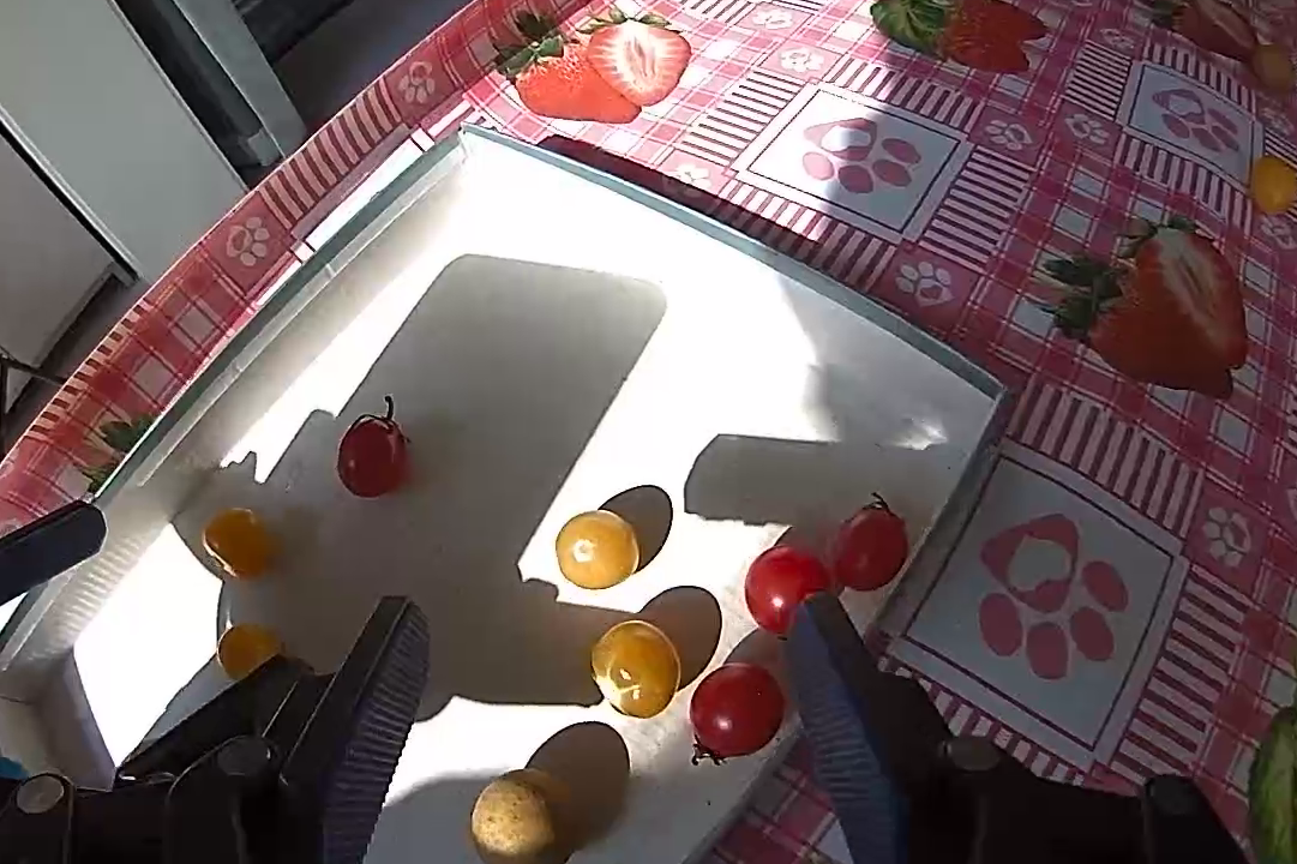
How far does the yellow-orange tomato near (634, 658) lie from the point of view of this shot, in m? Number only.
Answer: 0.166
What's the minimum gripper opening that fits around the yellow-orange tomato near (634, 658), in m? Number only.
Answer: 0.020
